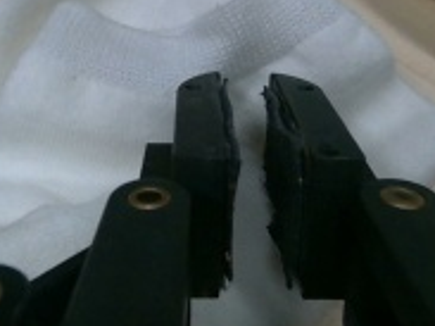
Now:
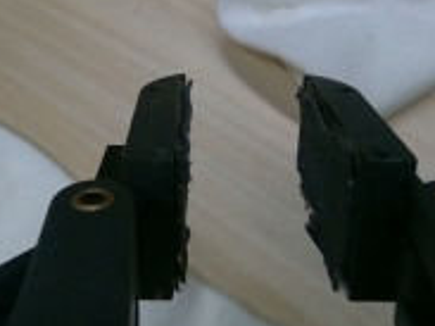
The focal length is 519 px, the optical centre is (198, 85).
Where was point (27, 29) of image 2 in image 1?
out of view
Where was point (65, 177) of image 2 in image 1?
[136, 141]
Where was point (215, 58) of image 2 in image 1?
out of view
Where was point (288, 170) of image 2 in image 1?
out of view
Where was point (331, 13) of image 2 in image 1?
out of view
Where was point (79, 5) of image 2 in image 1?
out of view
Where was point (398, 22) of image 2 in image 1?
out of view
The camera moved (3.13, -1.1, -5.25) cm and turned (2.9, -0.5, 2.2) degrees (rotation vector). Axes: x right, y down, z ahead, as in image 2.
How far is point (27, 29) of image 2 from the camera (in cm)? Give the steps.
In image 1: out of view, so can't triangulate
Depth by eye ≈ 20.4 cm
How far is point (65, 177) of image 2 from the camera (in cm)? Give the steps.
In image 1: (136, 141)
Lens distortion: small
With the camera's turn undone = (136, 141) rotated by (-2.9, 0.5, -2.2) degrees = (143, 170)
Shift in x = 143 − 65 = 78 px
Pixels from centre = 143 − 198 = -55 px
Depth = (focal length × move right − pixels from centre × move ahead) / shift = (519 × 3.13 − (-55) × (-5.25)) / 78 = (1624.47 − 288.75) / 78 = 1335.72 / 78 = 17.1 cm
